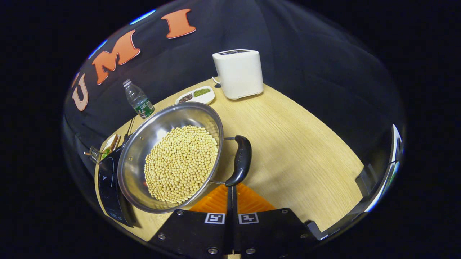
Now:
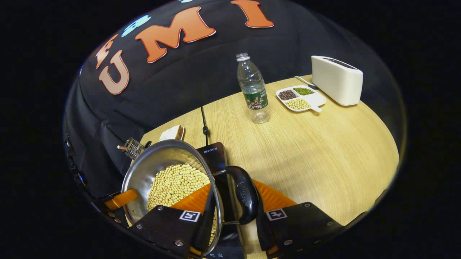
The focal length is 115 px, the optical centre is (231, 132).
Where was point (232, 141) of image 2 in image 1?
hidden
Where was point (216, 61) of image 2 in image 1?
[142, 76]
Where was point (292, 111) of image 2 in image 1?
hidden
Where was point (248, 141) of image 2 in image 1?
hidden
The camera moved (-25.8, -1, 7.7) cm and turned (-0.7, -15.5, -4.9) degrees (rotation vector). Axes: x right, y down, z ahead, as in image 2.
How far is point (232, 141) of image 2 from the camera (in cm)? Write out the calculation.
Same point in image 1: hidden, so can't triangulate
Estimated depth ≈ 31.6 cm
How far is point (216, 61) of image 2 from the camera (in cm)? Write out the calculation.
Same point in image 1: (142, 76)
Lens distortion: too large to triangulate
Estimated depth ≈ 44.4 cm
